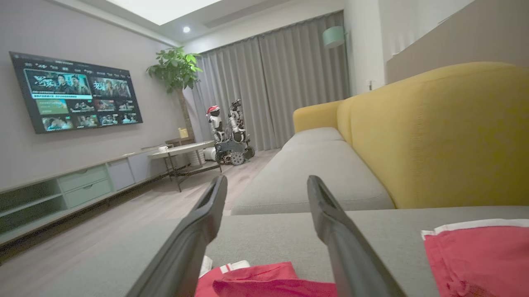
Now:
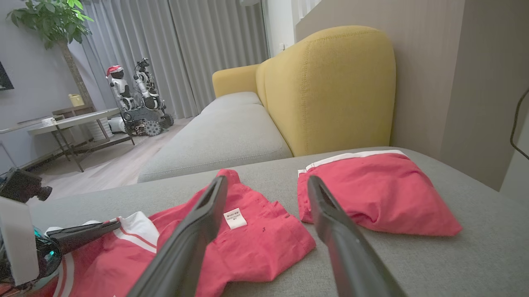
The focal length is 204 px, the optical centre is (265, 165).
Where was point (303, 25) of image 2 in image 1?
[397, 62]
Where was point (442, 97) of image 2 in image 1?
out of view
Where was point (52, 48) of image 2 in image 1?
[171, 93]
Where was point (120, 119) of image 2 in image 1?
[212, 149]
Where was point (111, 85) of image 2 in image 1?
[209, 121]
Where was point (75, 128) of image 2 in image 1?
[179, 155]
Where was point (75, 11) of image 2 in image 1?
[190, 65]
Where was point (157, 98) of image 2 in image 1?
[244, 132]
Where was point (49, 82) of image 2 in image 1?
[166, 118]
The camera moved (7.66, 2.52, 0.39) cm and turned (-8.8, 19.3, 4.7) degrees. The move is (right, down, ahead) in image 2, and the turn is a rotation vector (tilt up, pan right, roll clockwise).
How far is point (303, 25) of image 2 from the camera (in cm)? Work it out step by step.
In image 1: (397, 62)
Lens distortion: small
Without the rotation = (397, 62) rotated by (8.8, -19.3, -4.7) degrees = (312, 30)
Shift in x = 312 − 303 = 9 px, too small to triangulate
Depth ≈ 139.2 cm
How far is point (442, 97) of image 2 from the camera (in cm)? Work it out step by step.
In image 1: out of view, so can't triangulate
Depth ≈ 46.9 cm
